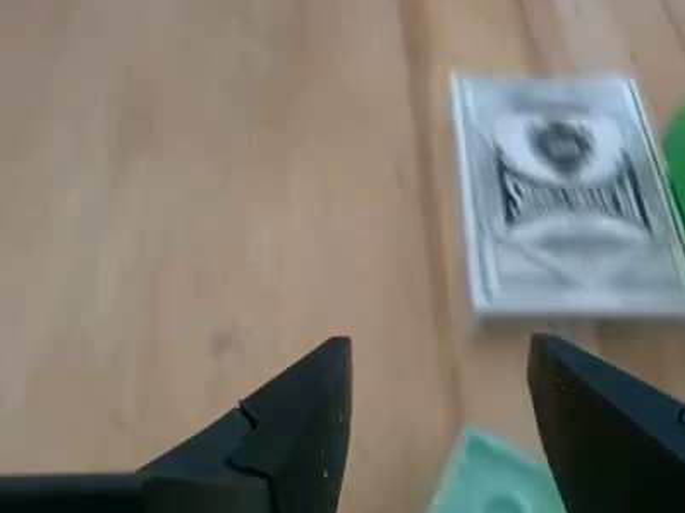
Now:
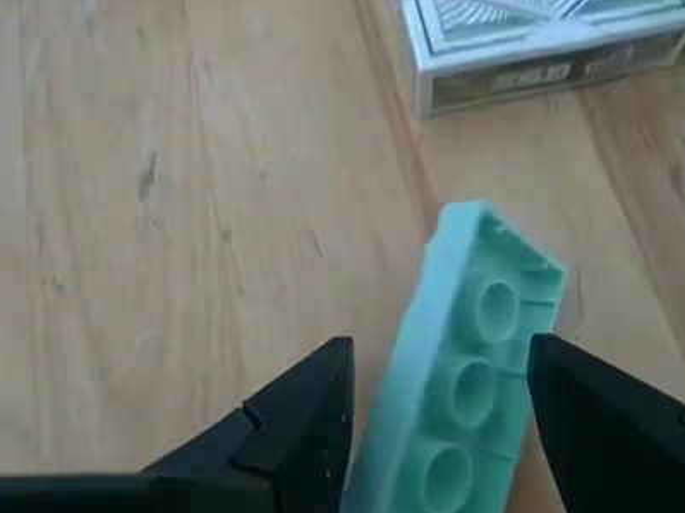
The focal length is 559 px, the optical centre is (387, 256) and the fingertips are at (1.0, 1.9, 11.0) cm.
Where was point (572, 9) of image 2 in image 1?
[608, 283]
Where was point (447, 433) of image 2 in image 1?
out of view
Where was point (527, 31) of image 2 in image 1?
[567, 293]
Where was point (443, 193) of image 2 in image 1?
[470, 412]
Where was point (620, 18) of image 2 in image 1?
[645, 299]
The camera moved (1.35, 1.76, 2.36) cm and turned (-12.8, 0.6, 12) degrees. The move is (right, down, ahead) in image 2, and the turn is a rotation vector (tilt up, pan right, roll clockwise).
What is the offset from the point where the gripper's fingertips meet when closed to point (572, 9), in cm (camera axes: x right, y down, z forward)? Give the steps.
Same point in image 1: (608, 283)
Lens distortion: small
Without the rotation = (608, 283) rotated by (12.8, -0.6, -12) degrees = (594, 111)
Disparity in y = 111 - 9 = 102 px
Pixels from centre = 111 - 256 = -145 px
Depth = (focal length · move down - pixels from centre · move ahead) / disparity = (559 · 1.76 - (-145) · 2.36) / 102 = (983.84 - (-342.2)) / 102 = 1326.04 / 102 = 13.0 cm
Right of the camera = (x - centre x) · depth / focal length = (572 - 387) · 13.0 / 559 = 4.3 cm
Down from the camera = (y - centre y) · depth / focal length = (9 - 256) · 13.0 / 559 = -5.7 cm
Offset = (right, down, depth) - fingertips = (4.3, -5.7, 13.0) - (1.0, 1.9, 11.0) = (3.3, -7.6, 2.0) cm
Would closing now pinch that exact spot? no
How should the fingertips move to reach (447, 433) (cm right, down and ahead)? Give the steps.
Same point in image 1: out of view, so can't triangulate
Depth ≈ 10.3 cm
Right of the camera = (x - centre x) · depth / focal length = (447 - 387) · 10.3 / 559 = 1.1 cm
Down from the camera = (y - centre y) · depth / focal length = (433 - 256) · 10.3 / 559 = 3.3 cm
Offset = (right, down, depth) - fingertips = (1.1, 3.3, 10.3) - (1.0, 1.9, 11.0) = (0.1, 1.4, -0.7) cm
Would closing now pinch that exact spot? maybe
